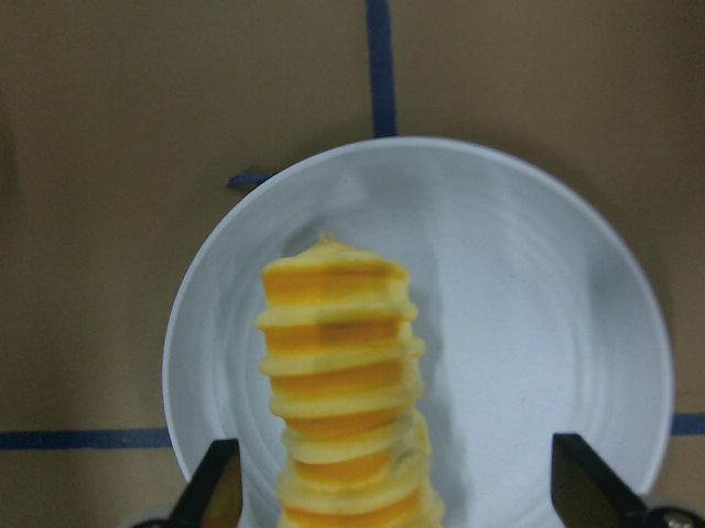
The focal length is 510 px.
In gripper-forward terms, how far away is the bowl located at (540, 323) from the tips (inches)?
2.3 inches

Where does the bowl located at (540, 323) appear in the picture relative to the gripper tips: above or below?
above

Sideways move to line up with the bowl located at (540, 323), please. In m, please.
0.066 meters to the right

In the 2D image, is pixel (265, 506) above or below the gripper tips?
below

